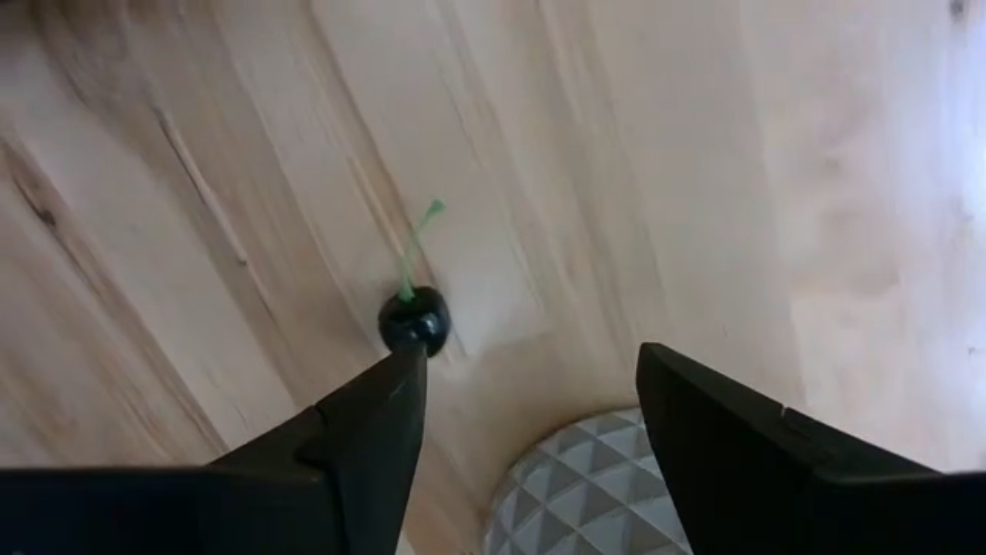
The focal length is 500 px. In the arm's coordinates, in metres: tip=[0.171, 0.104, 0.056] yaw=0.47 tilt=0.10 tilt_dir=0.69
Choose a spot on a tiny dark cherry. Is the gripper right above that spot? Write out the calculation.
Tiny dark cherry: pixel (413, 318)
Where the gripper would land: (505, 270)
Gap right in the image ≈ -0.032 m
Gap up in the image ≈ -0.010 m
Image right, in the arm's axes = (cos(yaw), sin(yaw)) = (cos(0.47), sin(0.47)) = (0.892, 0.453)
Image up, in the arm's axes = (-sin(yaw), cos(yaw)) = (-0.453, 0.892)
Move = gap right × image right + gap up × image up = -0.032 × (0.892, 0.453) + (-0.010) × (-0.453, 0.892) = (-0.024, -0.023) m
New position = tip + move = (0.171, 0.104) + (-0.024, -0.023) = (0.147, 0.081) m
Length of the move = √((-0.024)² + (-0.023)²) = 0.033 m
Lined up (within 0.02 m)? 0.033 ≥ 0.02, so no
